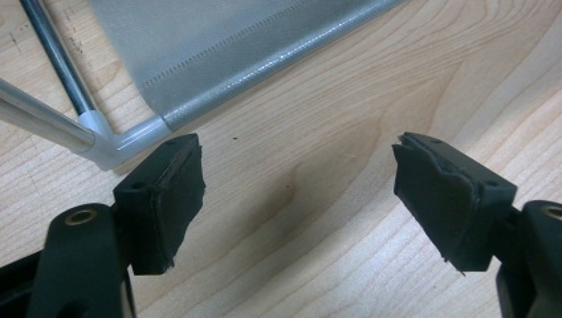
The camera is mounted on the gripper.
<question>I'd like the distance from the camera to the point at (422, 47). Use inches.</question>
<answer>6.3 in from the camera.</answer>
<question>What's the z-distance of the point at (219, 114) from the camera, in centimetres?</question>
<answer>I'd say 14.6 cm.</answer>
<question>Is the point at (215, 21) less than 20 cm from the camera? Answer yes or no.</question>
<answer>yes</answer>
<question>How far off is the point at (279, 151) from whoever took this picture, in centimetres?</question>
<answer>About 14.3 cm.</answer>
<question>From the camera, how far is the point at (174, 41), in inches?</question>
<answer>Close to 6.0 in.</answer>
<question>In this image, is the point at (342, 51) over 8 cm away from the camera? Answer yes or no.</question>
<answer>yes</answer>
